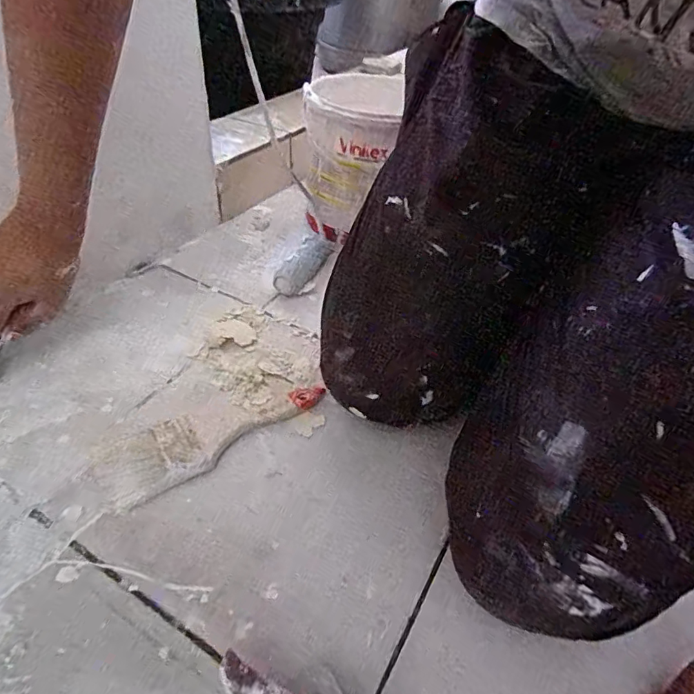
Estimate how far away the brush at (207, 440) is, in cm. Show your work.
Opposite edges: (101, 493), (319, 383)
Real size parallel to the image plane ≈ 21.9 cm
Apparent size = √((319 − 101)² + (493 − 383)²) = 244 px
Focal length ≈ 490 px
Depth = focal length × real size / apparent size = 490 × 21.9 / 244 = 44.0 cm
